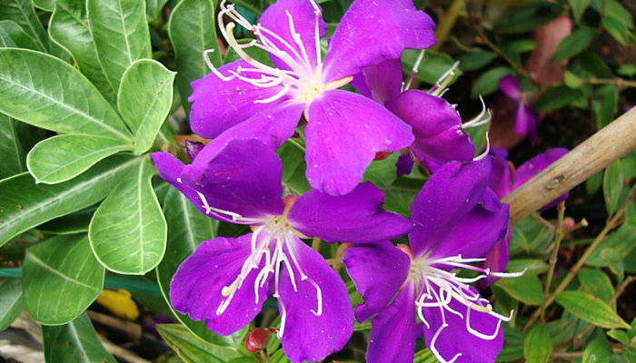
How long is the purple petal @ (x=347, y=216) in actual size? Round it. Tell me briefly.
=> Probably 3 cm.
Looking at the small purple bloom @ (x=270, y=248), how wide is it? Round it. Tell me briefly.
=> I'd say 8 cm.
farther from camera: the green leaf @ (x=183, y=247) or the purple flower @ (x=421, y=115)? Tell me briefly.
=> I'd go with the green leaf.
What is the distance between the camera and the purple petal @ (x=347, y=216)? Round it. Tell me briefly.
=> About 24 cm.
How far is the small purple bloom @ (x=270, y=248) away from the green leaf @ (x=183, y=247)? Round it. Tell me briefly.
=> Roughly 5 cm in a straight line.
Next, the distance between the purple petal @ (x=347, y=216) and the purple flower @ (x=421, y=115). Round it. Tell me briefly.
=> Somewhere around 4 cm.
